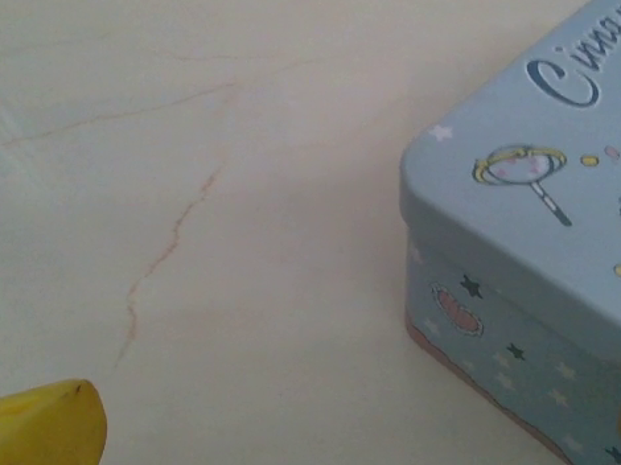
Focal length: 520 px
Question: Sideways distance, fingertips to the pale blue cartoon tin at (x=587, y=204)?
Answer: 5.0 cm to the right, more or less.

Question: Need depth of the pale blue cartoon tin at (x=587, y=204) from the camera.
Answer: That's 11.5 cm.

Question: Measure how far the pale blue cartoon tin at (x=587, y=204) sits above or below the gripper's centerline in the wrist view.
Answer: Looks like 2.3 cm up.

